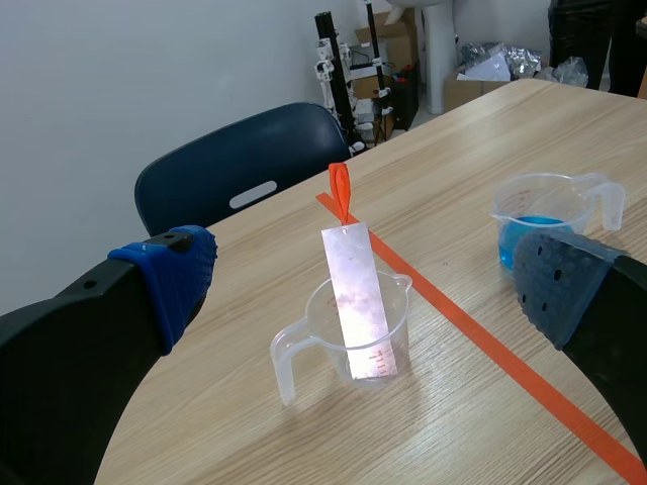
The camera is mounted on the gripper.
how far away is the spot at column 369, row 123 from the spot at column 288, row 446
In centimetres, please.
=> 214.5 centimetres
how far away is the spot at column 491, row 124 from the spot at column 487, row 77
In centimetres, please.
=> 169.8 centimetres
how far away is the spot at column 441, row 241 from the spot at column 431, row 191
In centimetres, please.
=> 12.0 centimetres
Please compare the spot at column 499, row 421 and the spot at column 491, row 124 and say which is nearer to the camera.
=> the spot at column 499, row 421
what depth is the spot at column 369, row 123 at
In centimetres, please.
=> 228.5 centimetres
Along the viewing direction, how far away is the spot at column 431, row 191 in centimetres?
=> 60.8 centimetres
